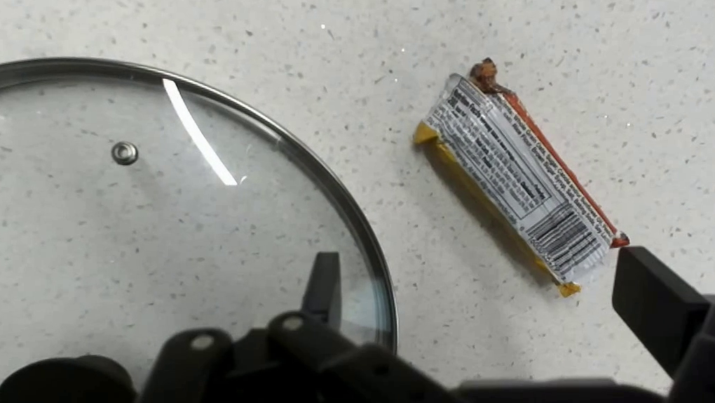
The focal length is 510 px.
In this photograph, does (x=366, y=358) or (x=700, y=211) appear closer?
(x=366, y=358)

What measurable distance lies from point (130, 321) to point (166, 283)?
0.029 meters

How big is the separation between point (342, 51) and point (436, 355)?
0.170 meters

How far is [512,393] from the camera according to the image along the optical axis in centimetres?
8.8

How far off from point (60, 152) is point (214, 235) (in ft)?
0.255

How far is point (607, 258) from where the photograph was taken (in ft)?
0.895

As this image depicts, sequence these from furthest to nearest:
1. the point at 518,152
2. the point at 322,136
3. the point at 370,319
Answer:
the point at 370,319, the point at 322,136, the point at 518,152

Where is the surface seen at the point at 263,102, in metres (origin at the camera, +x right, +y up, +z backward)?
(-0.043, 0.046, -0.241)

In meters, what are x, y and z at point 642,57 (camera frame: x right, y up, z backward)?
(0.138, 0.070, -0.242)

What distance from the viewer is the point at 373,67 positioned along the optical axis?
0.238 metres

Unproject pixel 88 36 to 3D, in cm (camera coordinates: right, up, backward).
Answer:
(-11.6, 7.1, -22.9)

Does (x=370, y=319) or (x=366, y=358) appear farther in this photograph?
(x=370, y=319)

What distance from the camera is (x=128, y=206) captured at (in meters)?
0.252

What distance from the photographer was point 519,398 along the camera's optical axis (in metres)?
0.087

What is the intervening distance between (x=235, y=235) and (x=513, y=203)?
0.136m

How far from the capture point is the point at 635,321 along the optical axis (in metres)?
0.144

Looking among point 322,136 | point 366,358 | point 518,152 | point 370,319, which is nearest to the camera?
point 366,358

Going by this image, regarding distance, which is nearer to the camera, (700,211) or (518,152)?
(518,152)

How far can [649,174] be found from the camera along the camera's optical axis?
259mm

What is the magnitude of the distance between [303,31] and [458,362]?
0.194 meters

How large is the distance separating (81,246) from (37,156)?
0.150ft

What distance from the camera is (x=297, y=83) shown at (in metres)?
0.239

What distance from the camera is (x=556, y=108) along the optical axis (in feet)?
0.812
